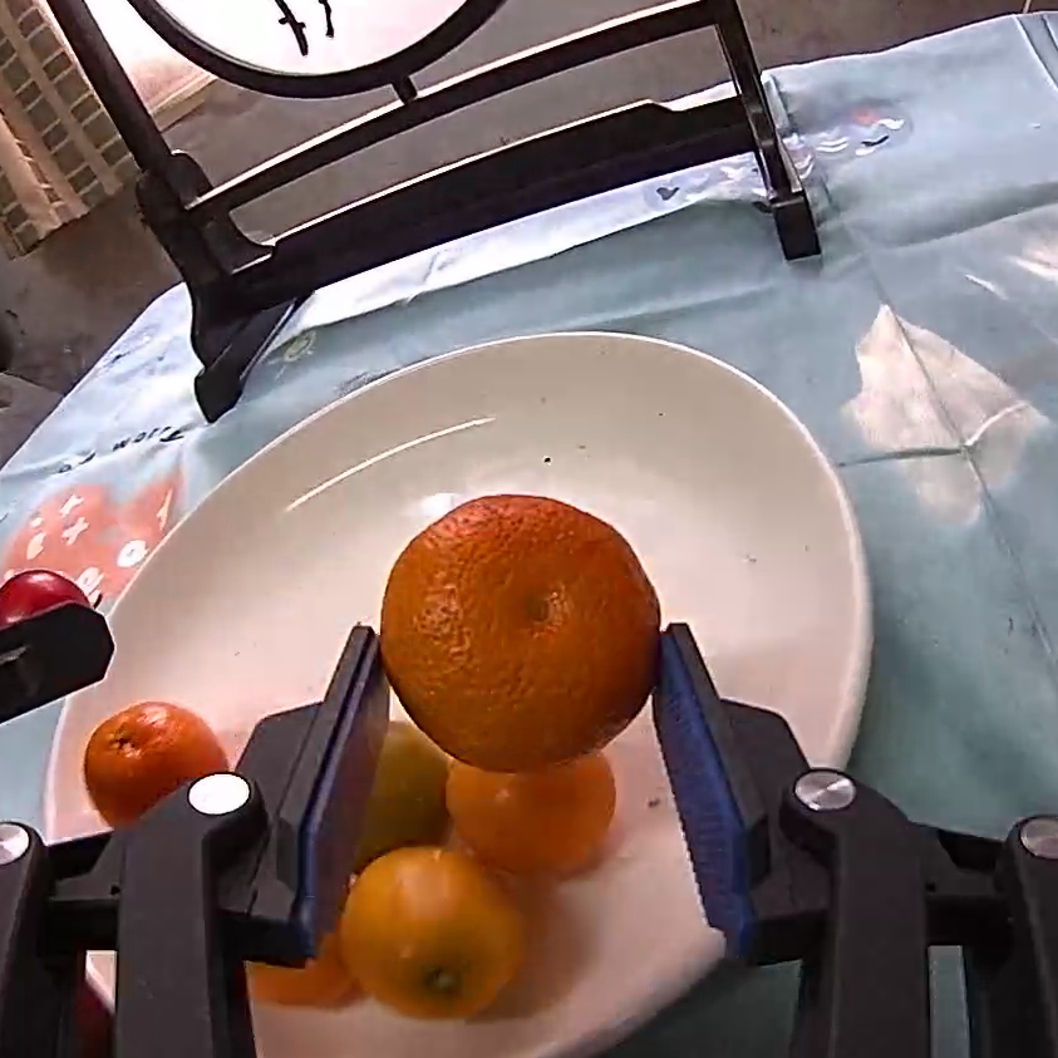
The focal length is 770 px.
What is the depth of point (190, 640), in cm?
26.5
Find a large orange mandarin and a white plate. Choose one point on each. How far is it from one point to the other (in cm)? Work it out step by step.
Large orange mandarin: at (518, 609), depth ≈ 11.1 cm
White plate: at (239, 615), depth ≈ 27.3 cm
Gap across the image ≈ 11.4 cm
Depth gap = 27.3 - 11.1 = 16.2 cm
Straight-line distance = sqrt(gap across the image^2 + depth gap^2) = sqrt(11.4^2 + 16.2^2) = 19.8 cm
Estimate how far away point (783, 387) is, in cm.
26.2
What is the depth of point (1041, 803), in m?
0.12
